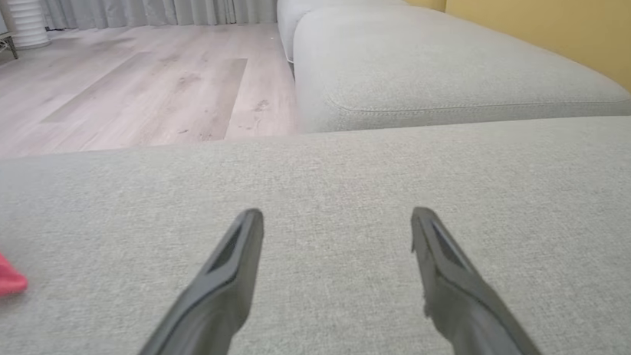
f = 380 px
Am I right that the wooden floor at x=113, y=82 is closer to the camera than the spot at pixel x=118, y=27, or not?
Yes
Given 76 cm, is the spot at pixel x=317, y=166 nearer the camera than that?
Yes
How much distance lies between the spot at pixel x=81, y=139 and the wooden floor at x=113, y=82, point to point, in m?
0.703 m
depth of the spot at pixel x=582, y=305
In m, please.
It's 0.172 m away.
